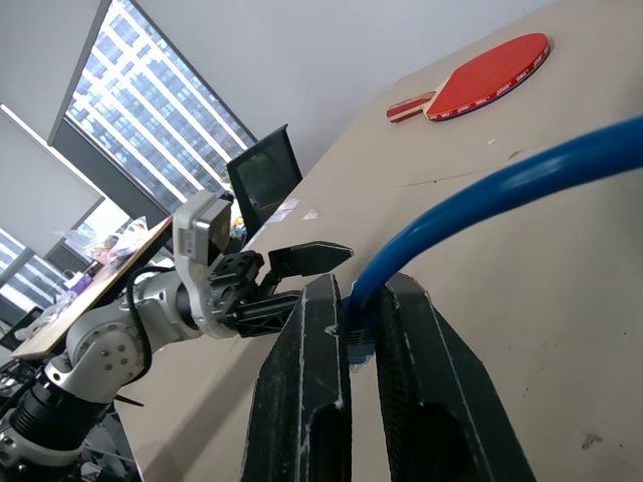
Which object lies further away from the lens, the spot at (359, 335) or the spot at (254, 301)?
the spot at (254, 301)
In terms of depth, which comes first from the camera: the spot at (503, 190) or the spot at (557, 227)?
the spot at (503, 190)
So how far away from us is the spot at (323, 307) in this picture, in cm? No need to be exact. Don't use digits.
eight centimetres
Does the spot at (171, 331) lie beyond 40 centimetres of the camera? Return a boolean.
false
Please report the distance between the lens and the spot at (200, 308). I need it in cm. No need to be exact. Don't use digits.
twenty-nine centimetres
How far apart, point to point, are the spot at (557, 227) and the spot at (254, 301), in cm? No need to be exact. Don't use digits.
twenty-one centimetres
